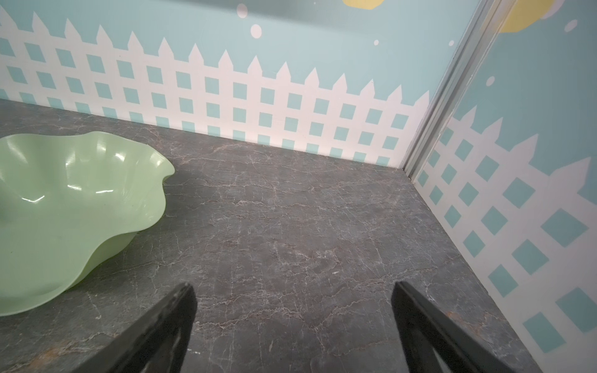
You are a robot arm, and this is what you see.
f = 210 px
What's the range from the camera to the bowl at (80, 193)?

Approx. 26.7 centimetres

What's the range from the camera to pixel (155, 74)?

Approx. 44.8 centimetres

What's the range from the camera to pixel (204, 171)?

Approx. 36.3 centimetres

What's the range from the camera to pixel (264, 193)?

Approx. 34.5 centimetres

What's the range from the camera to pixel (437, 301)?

Approx. 24.8 centimetres

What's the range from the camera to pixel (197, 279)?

Approx. 21.8 centimetres

